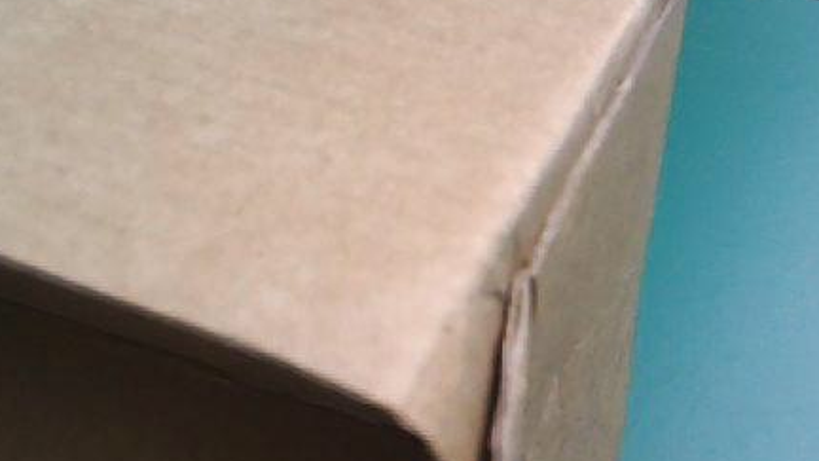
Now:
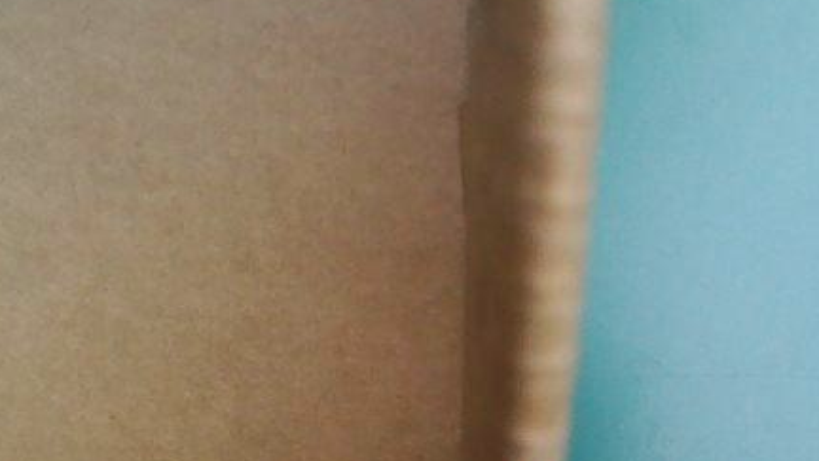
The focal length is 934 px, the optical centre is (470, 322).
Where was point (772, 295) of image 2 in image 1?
out of view
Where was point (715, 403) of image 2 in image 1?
out of view
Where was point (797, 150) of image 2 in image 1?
out of view
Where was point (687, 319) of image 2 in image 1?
out of view
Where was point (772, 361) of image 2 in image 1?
out of view
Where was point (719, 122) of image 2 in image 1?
out of view
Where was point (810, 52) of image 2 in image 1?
out of view
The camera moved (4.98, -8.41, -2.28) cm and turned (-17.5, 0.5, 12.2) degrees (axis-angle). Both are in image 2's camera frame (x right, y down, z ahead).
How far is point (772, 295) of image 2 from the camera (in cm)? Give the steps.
Match in image 1: out of view, so can't triangulate
Depth ≈ 29.8 cm
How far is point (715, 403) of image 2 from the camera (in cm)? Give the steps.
Match in image 1: out of view, so can't triangulate
Depth ≈ 29.0 cm
